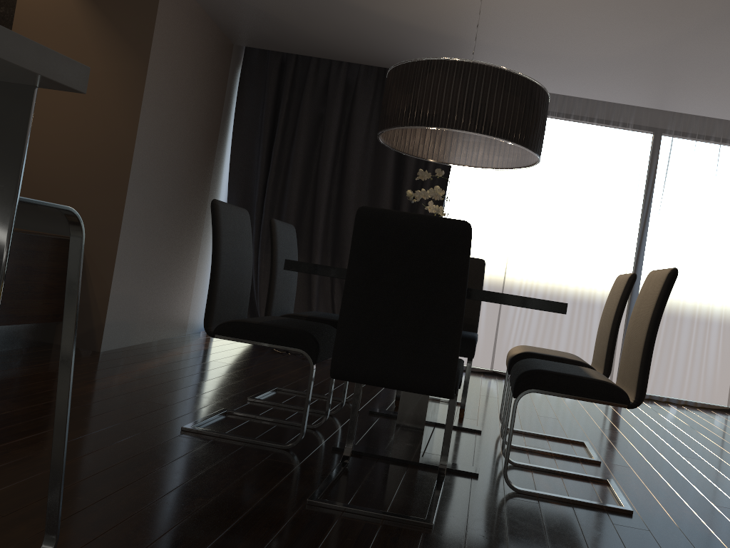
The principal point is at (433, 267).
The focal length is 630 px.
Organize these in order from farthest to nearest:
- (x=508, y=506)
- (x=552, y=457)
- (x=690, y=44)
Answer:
(x=690, y=44), (x=552, y=457), (x=508, y=506)

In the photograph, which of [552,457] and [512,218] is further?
[512,218]

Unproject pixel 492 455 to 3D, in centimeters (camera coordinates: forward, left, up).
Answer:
(294, -27, -88)

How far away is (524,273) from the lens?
5.70 metres

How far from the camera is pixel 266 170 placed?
5.60 m

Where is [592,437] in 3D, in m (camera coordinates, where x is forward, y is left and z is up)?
(3.72, -0.94, -1.00)

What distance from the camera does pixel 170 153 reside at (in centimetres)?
449

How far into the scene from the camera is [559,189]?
5.76m

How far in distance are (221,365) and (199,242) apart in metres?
1.54

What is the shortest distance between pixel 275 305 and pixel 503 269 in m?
2.84

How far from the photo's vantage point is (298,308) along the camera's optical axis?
545cm

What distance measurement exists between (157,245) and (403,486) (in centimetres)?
306

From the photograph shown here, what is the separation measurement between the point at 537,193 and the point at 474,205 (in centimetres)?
59

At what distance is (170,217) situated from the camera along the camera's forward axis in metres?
4.65

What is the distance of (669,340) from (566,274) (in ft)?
3.65

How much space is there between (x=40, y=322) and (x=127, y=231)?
74cm

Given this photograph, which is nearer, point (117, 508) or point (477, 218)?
point (117, 508)

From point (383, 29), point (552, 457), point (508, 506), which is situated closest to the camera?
point (508, 506)

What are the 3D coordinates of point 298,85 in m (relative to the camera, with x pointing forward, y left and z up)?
(5.65, 1.22, 1.64)

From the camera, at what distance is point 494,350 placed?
5.73 m

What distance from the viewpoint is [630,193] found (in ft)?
18.9

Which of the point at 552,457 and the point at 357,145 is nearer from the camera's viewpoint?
the point at 552,457

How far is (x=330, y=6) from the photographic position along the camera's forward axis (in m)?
4.25
